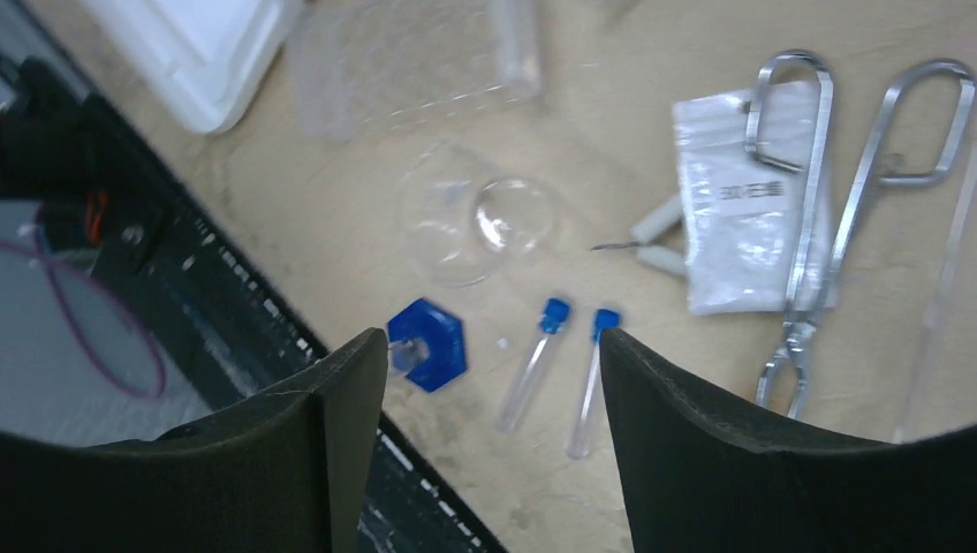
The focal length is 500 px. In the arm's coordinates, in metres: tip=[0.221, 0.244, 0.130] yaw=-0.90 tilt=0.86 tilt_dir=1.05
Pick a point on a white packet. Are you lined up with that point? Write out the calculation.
White packet: pixel (741, 196)
Spot straight below the gripper: (587, 288)
Offset right in the picture ≈ 0.070 m
Offset up in the picture ≈ 0.045 m
Picture right, in the arm's axes = (cos(yaw), sin(yaw)) = (cos(-0.90), sin(-0.90)) = (0.622, -0.783)
Picture up, in the arm's axes = (-sin(yaw), cos(yaw)) = (0.783, 0.622)
Move = offset right × picture right + offset up × picture up = 0.070 × (0.622, -0.783) + 0.045 × (0.783, 0.622) = (0.079, -0.027) m
Target = tip + move = (0.221, 0.244) + (0.079, -0.027) = (0.300, 0.217) m
Distance to move = √(0.079² + (-0.027)²) = 0.083 m
Lined up (within 0.02 m)? 0.083 ≥ 0.02, so no
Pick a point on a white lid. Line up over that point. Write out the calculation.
White lid: pixel (198, 45)
Spot straight below the gripper: (587, 288)
Offset right in the picture ≈ -0.274 m
Offset up in the picture ≈ 0.157 m
Picture right, in the arm's axes = (cos(yaw), sin(yaw)) = (cos(-0.90), sin(-0.90)) = (0.622, -0.783)
Picture up, in the arm's axes = (-sin(yaw), cos(yaw)) = (0.783, 0.622)
Move = offset right × picture right + offset up × picture up = -0.274 × (0.622, -0.783) + 0.157 × (0.783, 0.622) = (-0.047, 0.312) m
Target = tip + move = (0.221, 0.244) + (-0.047, 0.312) = (0.174, 0.556) m
Distance to move = √((-0.047)² + 0.312²) = 0.316 m
Lined up before moving (within 0.02 m)? 0.316 ≥ 0.02, so no
